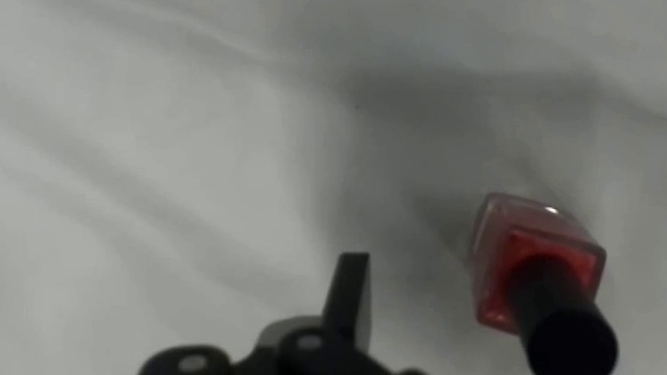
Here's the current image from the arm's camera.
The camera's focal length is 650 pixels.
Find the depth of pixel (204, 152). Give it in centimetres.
The depth is 20.5 cm.

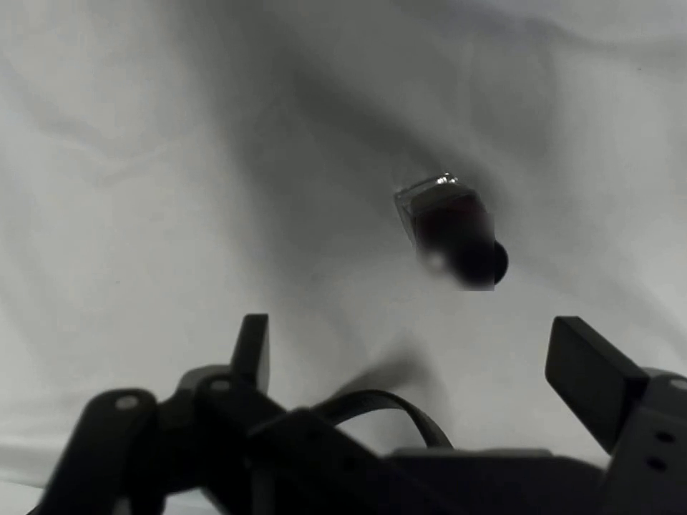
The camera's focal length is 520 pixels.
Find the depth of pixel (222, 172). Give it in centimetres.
The depth is 23.2 cm.

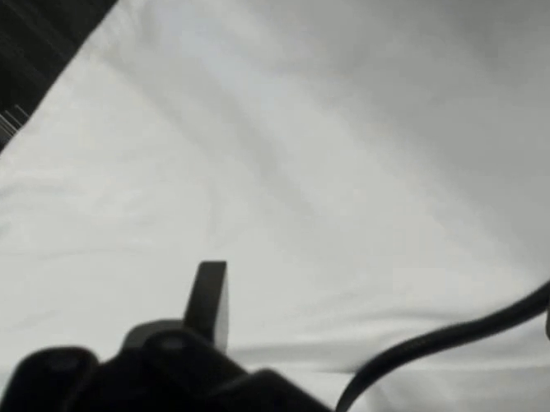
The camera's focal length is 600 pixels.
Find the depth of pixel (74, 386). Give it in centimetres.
The depth is 10.2 cm.

